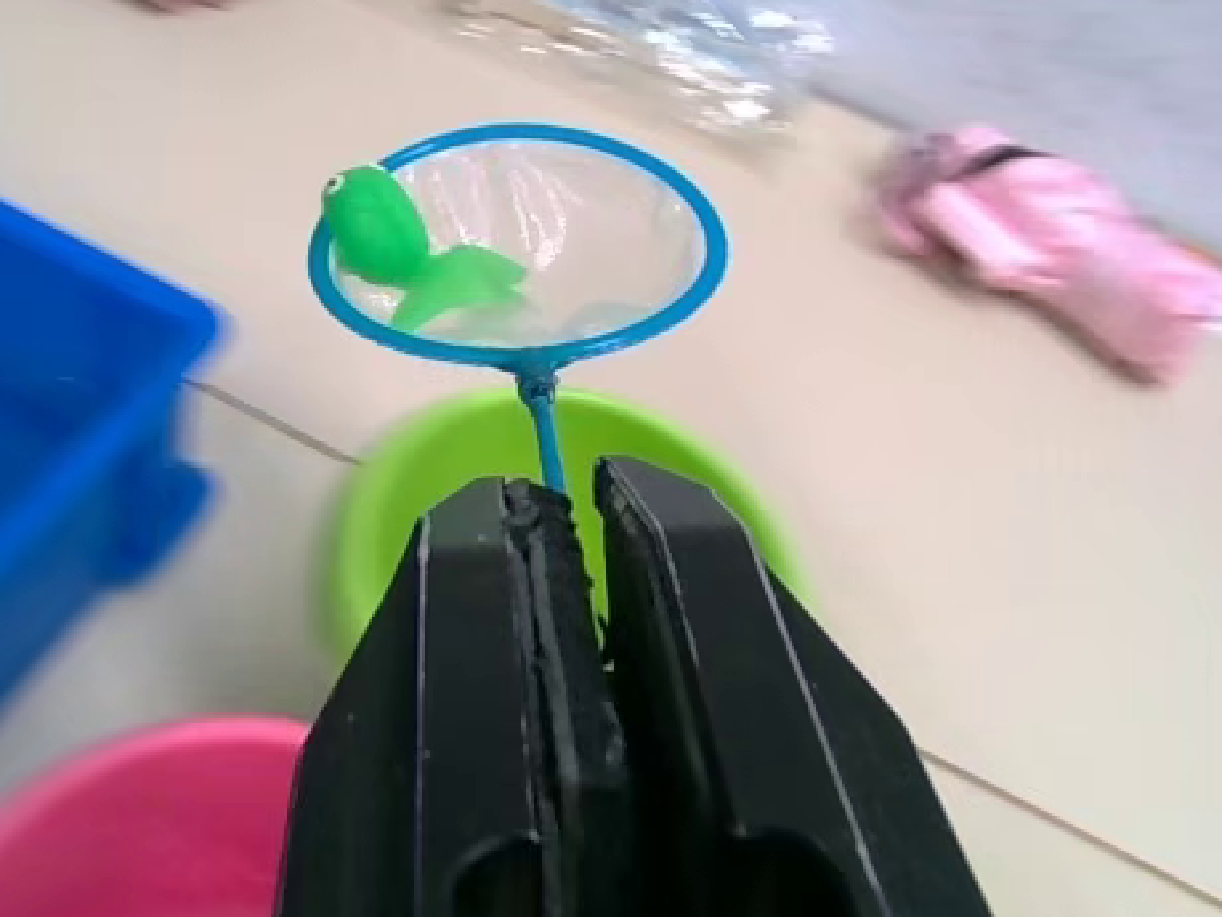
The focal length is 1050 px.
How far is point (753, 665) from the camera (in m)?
0.06
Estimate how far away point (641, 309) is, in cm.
17.5
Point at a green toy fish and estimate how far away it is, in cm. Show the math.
Pixel: (373, 213)
Edge pixels: (322, 200), (470, 304)
Size in the image = √((470 - 322)² + (304 - 200)²) = 181 px
Actual size ≈ 3.3 cm
Distance = focal length · actual size / size in the image = 1050 · 3.3 / 181 = 19.1 cm
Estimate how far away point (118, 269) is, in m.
0.28
